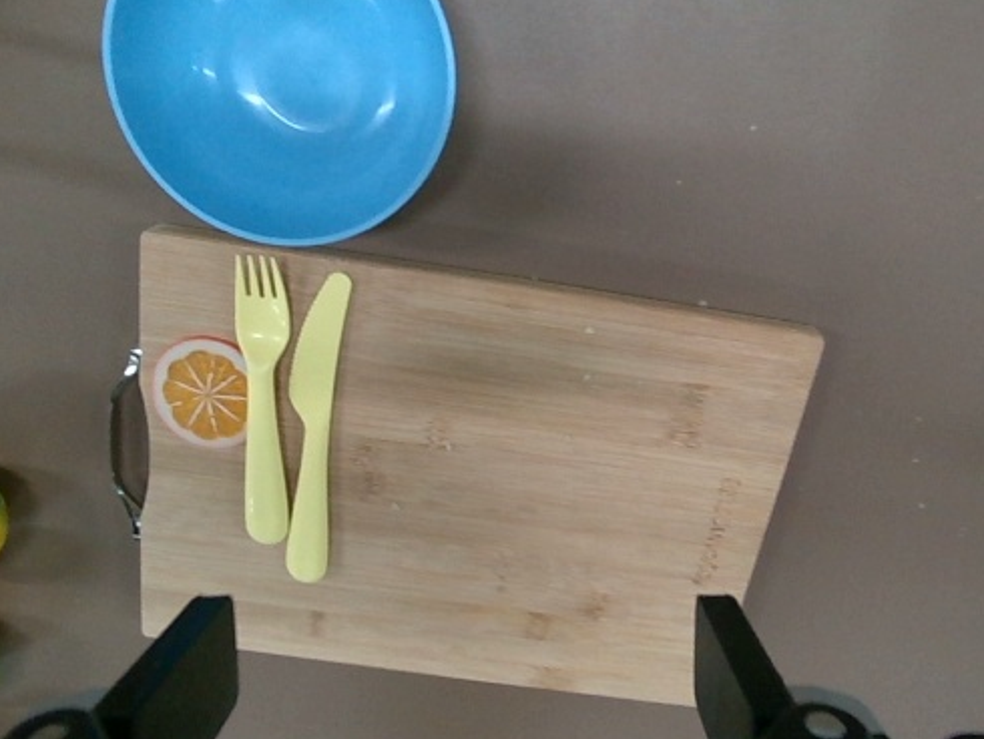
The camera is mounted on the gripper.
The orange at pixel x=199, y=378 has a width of 45 mm.
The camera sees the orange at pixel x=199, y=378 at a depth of 378 mm.
